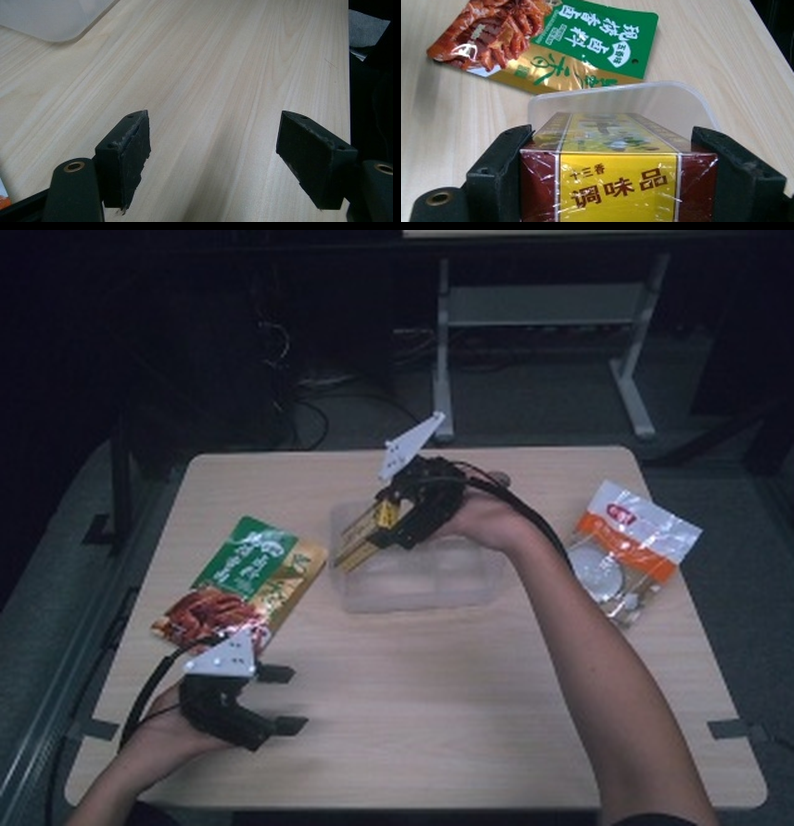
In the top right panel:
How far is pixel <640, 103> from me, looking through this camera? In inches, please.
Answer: about 8.6 inches
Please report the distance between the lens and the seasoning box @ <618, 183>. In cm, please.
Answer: about 7.6 centimeters
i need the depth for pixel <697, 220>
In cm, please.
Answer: about 8.1 centimeters
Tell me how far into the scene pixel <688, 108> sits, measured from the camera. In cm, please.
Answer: about 21.1 centimeters
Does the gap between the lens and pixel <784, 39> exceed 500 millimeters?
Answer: yes
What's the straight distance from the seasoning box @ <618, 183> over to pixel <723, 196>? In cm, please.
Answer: about 2.9 centimeters
